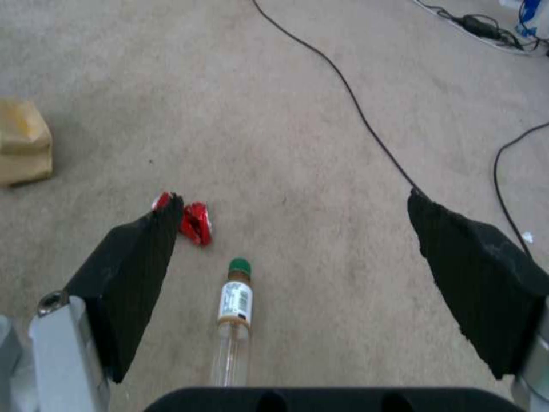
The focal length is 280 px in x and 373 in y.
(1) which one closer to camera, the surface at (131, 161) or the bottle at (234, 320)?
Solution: bottle at (234, 320)
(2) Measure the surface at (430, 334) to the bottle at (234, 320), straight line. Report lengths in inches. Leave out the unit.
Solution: 13.9
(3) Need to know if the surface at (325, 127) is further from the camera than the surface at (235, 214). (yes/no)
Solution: yes
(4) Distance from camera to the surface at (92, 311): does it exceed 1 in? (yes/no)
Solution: yes
